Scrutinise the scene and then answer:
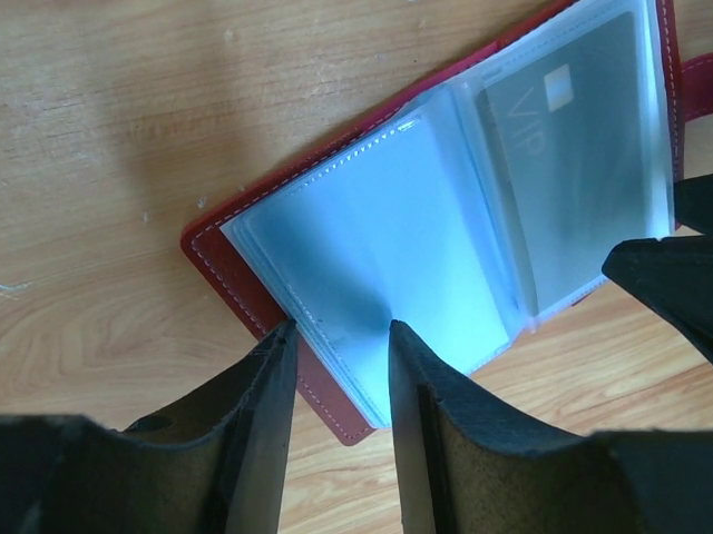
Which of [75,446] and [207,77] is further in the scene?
[207,77]

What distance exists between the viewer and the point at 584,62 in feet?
0.452

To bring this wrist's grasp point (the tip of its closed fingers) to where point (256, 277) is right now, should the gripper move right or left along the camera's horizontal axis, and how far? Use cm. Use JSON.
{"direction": "left", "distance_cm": 2.4}

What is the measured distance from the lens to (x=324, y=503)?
0.197 meters

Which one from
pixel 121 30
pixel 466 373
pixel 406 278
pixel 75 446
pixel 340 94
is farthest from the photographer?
pixel 466 373

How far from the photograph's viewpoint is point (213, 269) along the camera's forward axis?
0.133 m

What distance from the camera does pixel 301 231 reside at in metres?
0.132

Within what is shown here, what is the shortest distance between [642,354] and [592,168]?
117 millimetres

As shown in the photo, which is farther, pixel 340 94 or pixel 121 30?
pixel 340 94

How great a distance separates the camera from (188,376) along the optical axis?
14.9 centimetres

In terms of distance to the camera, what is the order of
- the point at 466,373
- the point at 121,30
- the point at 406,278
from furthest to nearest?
the point at 466,373, the point at 406,278, the point at 121,30

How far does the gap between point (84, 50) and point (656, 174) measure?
17.3 cm

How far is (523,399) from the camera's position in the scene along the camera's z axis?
0.691 ft

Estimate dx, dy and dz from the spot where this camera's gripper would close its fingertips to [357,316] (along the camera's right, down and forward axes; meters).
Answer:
(0.005, -0.004, 0.000)

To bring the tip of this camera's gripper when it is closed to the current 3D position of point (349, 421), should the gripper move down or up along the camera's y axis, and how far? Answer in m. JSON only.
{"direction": "down", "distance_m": 0.037}

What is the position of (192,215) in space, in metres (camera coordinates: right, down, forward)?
(-0.044, -0.014, 0.127)

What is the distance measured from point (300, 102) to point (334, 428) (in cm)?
11.4

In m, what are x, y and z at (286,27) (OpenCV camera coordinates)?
(-0.017, -0.058, 0.115)

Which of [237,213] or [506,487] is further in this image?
[237,213]

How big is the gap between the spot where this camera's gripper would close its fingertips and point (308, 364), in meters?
0.017

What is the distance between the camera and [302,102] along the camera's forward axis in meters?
0.124

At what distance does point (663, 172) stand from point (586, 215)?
1.27 inches

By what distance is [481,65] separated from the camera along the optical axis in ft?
0.422

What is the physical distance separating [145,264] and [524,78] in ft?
0.378

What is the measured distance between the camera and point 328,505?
19.8 cm

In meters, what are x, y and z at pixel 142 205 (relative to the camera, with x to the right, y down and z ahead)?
(-0.055, -0.016, 0.122)

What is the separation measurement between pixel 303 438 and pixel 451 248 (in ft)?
0.293
